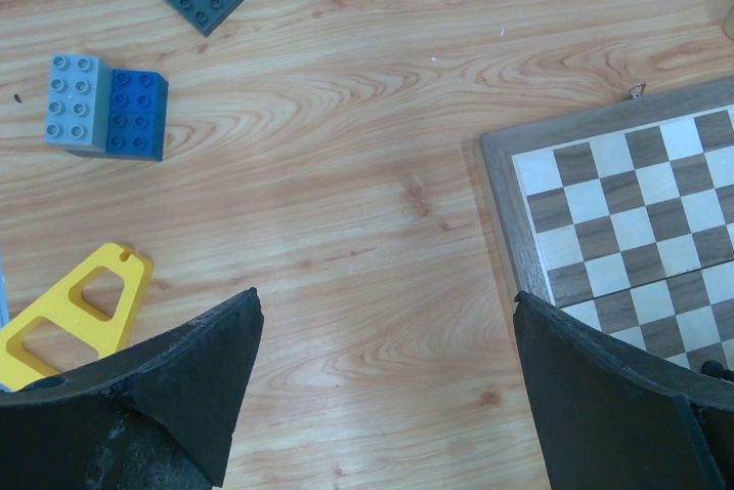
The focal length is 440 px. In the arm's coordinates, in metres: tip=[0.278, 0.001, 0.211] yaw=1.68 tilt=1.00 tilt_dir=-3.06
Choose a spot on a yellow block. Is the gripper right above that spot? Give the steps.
Yellow block: pixel (68, 315)
Spot straight below the gripper: (377, 297)
Offset right in the image ≈ -0.223 m
Offset up in the image ≈ -0.015 m
Image right, in the arm's axes = (cos(yaw), sin(yaw)) = (cos(1.68), sin(1.68)) = (-0.109, 0.994)
Image up, in the arm's axes = (-sin(yaw), cos(yaw)) = (-0.994, -0.109)
Move = offset right × image right + offset up × image up = -0.223 × (-0.109, 0.994) + (-0.015) × (-0.994, -0.109) = (0.039, -0.220) m
Target = tip + move = (0.278, 0.001) + (0.039, -0.220) = (0.317, -0.219) m
Distance to move = √(0.039² + (-0.220)²) = 0.223 m
Lined up (within 0.02 m)? 0.223 ≥ 0.02, so no
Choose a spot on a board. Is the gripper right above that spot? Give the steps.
Board: pixel (667, 202)
Spot straight below the gripper: (377, 297)
Offset right in the image ≈ 0.228 m
Offset up in the image ≈ 0.077 m
Image right, in the arm's axes = (cos(yaw), sin(yaw)) = (cos(1.68), sin(1.68)) = (-0.109, 0.994)
Image up, in the arm's axes = (-sin(yaw), cos(yaw)) = (-0.994, -0.109)
Move = offset right × image right + offset up × image up = 0.228 × (-0.109, 0.994) + 0.077 × (-0.994, -0.109) = (-0.101, 0.218) m
Target = tip + move = (0.278, 0.001) + (-0.101, 0.218) = (0.177, 0.219) m
Distance to move = √((-0.101)² + 0.218²) = 0.240 m
Lined up (within 0.02 m)? 0.240 ≥ 0.02, so no
